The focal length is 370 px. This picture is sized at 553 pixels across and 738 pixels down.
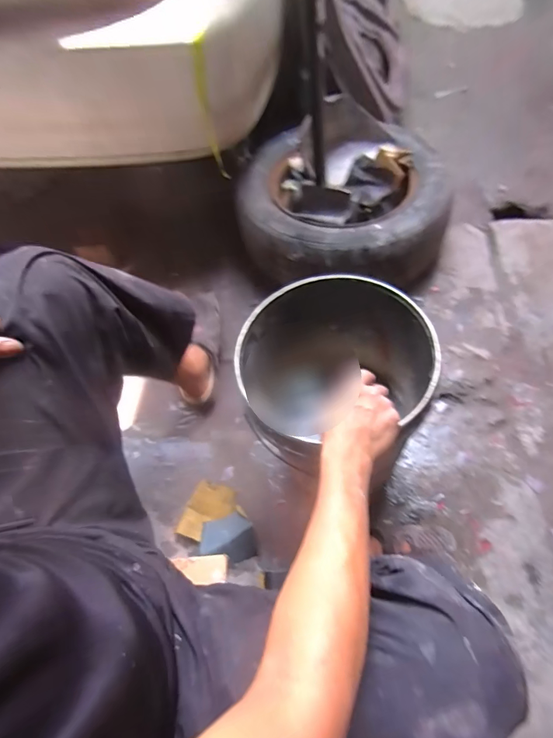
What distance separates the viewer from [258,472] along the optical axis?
825 millimetres

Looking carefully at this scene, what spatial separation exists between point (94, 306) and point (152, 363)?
24.9 cm

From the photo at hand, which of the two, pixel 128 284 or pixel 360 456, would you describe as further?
pixel 128 284

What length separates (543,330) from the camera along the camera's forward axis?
878 mm

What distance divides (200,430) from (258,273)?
0.483m

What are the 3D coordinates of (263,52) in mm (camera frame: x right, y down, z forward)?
(-10, -647, 902)

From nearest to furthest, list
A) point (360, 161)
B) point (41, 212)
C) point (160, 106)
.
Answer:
point (160, 106) → point (360, 161) → point (41, 212)

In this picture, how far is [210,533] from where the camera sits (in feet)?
2.459

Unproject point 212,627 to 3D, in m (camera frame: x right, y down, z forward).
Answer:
(-0.066, 0.283, 0.366)

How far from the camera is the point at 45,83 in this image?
840 mm

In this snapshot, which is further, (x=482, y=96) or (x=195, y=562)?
(x=482, y=96)

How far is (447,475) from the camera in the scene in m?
0.734

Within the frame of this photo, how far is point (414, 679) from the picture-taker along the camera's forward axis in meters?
0.236

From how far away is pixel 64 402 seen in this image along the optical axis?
0.472 metres

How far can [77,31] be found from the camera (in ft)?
2.587

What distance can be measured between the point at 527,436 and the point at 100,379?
2.787ft

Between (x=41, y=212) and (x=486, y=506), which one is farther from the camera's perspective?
(x=41, y=212)

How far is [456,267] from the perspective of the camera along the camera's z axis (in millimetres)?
1066

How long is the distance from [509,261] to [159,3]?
37.67 inches

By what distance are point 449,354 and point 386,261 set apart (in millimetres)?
275

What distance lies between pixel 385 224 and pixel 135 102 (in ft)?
1.848

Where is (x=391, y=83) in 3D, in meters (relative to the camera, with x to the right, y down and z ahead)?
(0.404, -0.918, 1.340)

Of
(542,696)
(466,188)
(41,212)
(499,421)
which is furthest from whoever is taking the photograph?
(41,212)
